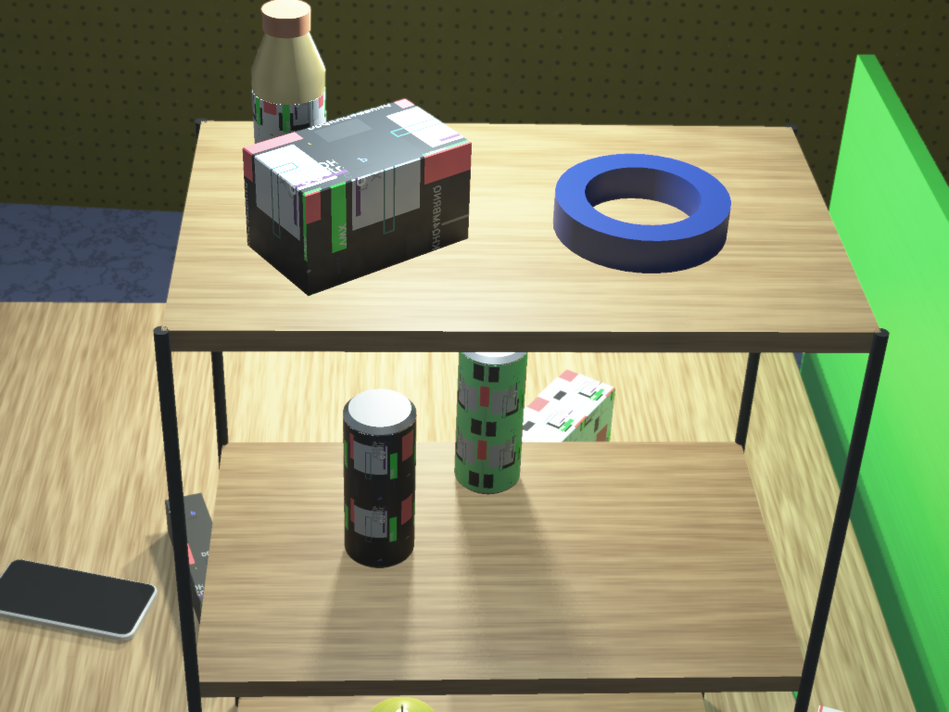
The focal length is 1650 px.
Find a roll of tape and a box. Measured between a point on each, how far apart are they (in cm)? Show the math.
Roll of tape: at (640, 239), depth ≈ 102.8 cm
Box: at (357, 195), depth ≈ 99.0 cm
Difference in the image plane ≈ 17.6 cm
Depth difference = 102.8 − 99.0 = 3.8 cm
Distance = √(difference in the image plane² + depth difference²) = √(17.6² + 3.8²) = 18.0 cm
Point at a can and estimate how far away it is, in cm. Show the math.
Location: (379, 477)
Edge pixels: (344, 478), (414, 478)
Apparent size = 414 − 344 = 70 px
Actual size ≈ 5.1 cm
Distance = focal length × actual size / apparent size = 1650 × 5.1 / 70 = 120.2 cm
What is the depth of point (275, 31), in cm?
102.1
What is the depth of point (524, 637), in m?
1.186
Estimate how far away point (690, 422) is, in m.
1.915
